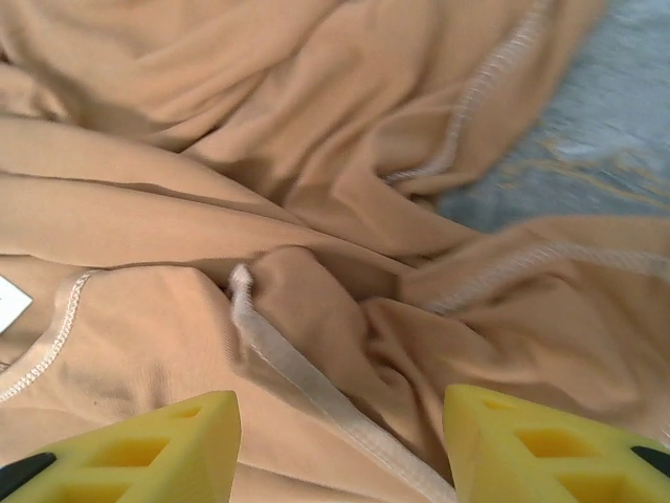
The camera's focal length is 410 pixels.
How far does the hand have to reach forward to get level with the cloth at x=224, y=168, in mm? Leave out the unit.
92
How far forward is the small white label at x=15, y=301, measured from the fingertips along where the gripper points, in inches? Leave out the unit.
3.8
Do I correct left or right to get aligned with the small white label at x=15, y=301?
left
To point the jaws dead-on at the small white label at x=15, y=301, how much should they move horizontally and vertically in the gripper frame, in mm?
left: 154 and down: 32
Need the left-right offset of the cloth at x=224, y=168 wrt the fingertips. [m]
left: 0.045
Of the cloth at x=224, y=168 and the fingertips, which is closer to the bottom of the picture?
the fingertips
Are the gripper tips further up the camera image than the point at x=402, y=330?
no
